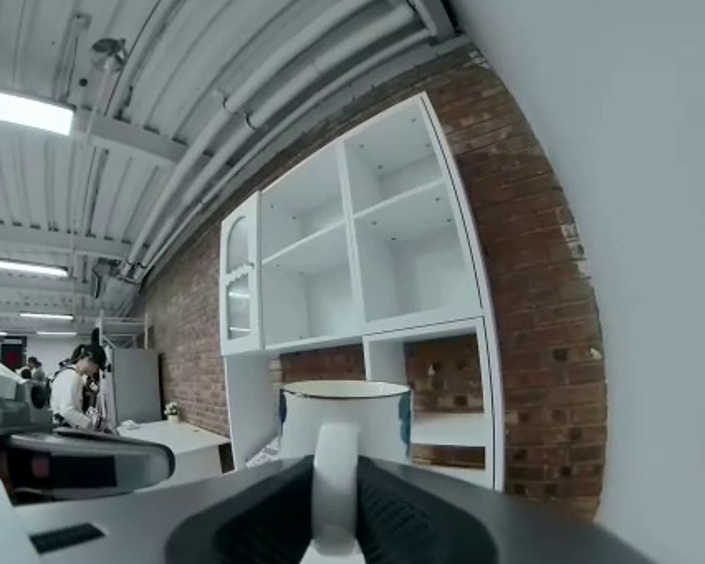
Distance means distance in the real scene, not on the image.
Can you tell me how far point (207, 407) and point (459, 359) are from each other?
1.835 m

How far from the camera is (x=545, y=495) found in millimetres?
487

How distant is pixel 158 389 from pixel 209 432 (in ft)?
4.393

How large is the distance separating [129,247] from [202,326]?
2.301 m

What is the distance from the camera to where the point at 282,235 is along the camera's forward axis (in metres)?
1.063

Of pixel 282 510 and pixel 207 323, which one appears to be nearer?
pixel 282 510

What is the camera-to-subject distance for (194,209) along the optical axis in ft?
6.336

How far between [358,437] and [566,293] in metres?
0.826

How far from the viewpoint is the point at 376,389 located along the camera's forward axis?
5.65 inches

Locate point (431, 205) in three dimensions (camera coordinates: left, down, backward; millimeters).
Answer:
(-212, -210, -675)

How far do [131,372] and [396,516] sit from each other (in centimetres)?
322.1

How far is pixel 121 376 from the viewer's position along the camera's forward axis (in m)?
1.919

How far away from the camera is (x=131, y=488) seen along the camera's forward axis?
0.291ft

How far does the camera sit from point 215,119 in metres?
1.244

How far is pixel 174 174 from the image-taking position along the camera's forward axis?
1533 mm

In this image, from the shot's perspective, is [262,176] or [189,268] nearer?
[262,176]

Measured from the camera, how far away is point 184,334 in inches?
79.21

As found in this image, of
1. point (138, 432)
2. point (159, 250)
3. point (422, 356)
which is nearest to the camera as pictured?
point (422, 356)

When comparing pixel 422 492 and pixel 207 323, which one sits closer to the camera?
pixel 422 492

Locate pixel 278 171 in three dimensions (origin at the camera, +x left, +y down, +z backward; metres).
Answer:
(0.463, -0.731, -1.571)

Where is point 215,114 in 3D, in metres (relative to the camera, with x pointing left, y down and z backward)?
(0.735, -0.974, -1.220)

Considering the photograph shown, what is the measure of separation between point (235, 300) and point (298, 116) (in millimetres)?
1127

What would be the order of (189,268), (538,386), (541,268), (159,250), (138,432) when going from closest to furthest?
(538,386)
(541,268)
(138,432)
(189,268)
(159,250)
